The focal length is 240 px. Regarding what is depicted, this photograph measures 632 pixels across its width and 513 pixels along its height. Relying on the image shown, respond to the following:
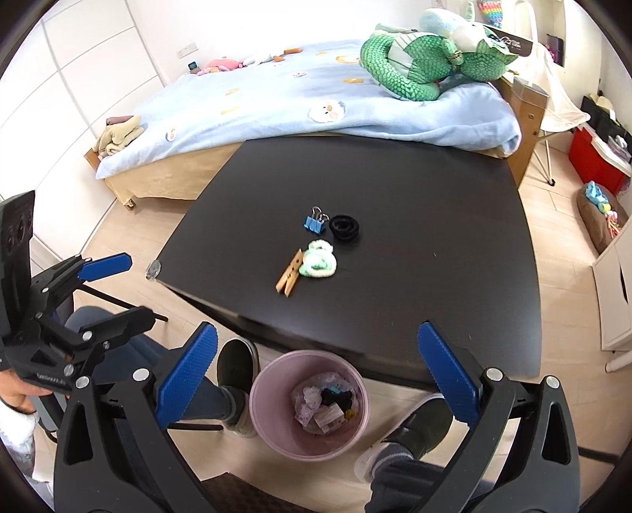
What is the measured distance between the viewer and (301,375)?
0.510 metres

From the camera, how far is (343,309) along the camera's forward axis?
259mm

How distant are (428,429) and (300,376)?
32.4cm

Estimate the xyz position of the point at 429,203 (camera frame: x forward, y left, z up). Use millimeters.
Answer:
(316, -164, 76)

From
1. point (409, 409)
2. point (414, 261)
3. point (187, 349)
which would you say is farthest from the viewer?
point (409, 409)

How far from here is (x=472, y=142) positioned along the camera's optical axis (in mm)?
342

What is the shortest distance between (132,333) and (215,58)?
82.38 inches

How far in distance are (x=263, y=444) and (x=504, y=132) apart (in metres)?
0.876

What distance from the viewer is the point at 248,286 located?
0.985ft

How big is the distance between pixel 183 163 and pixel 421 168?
0.733m

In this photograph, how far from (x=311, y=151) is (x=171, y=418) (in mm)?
467

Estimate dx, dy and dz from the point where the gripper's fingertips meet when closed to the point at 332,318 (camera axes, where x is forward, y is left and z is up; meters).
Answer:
(0.127, -0.017, -0.031)

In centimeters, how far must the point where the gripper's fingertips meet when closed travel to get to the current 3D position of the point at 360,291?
14.6

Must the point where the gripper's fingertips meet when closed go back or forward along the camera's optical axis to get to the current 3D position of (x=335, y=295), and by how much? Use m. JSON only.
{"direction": "forward", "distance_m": 0.140}

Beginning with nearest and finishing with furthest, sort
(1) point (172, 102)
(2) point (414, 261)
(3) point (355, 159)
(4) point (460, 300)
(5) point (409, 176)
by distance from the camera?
(4) point (460, 300)
(2) point (414, 261)
(5) point (409, 176)
(3) point (355, 159)
(1) point (172, 102)

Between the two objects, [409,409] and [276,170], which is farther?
[409,409]

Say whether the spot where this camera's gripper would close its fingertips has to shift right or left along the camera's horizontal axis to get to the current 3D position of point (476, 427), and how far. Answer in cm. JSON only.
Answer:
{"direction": "right", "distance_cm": 4.4}

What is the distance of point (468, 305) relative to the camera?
0.226 meters

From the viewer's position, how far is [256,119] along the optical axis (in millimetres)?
519

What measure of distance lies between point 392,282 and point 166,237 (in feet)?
3.629

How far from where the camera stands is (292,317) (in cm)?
26.5

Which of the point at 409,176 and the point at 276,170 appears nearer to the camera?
the point at 409,176

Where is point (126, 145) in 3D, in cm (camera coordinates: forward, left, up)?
(89.0, 99.4, 58.1)

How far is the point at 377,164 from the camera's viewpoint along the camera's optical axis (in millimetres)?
385

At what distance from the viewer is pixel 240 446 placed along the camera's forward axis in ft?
1.590

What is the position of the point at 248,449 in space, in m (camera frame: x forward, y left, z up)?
(0.479, 0.179, -0.518)

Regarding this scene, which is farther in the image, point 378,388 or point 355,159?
point 378,388
